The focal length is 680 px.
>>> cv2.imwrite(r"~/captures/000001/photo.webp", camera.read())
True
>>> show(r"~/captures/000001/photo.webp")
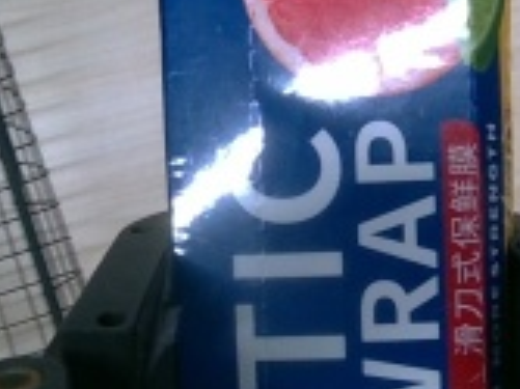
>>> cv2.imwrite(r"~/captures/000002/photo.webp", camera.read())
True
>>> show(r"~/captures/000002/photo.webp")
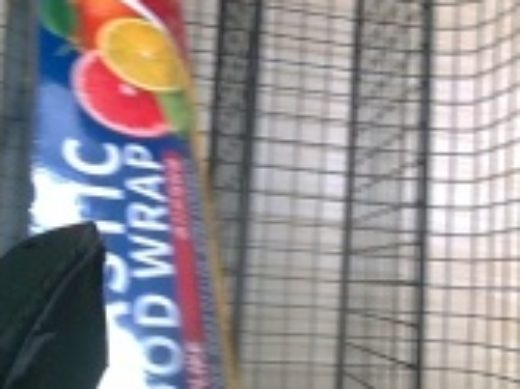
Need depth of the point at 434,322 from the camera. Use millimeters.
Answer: 355
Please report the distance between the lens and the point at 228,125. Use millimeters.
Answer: 345
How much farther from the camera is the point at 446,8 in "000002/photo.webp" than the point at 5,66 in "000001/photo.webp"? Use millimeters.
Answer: 83
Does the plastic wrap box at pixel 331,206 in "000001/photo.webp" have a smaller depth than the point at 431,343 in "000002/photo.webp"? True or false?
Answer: true
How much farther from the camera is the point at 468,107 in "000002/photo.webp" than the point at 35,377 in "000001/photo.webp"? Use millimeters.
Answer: 303
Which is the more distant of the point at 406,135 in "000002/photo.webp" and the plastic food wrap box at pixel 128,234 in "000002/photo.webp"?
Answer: point at 406,135 in "000002/photo.webp"
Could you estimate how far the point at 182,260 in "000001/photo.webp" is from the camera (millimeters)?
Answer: 85
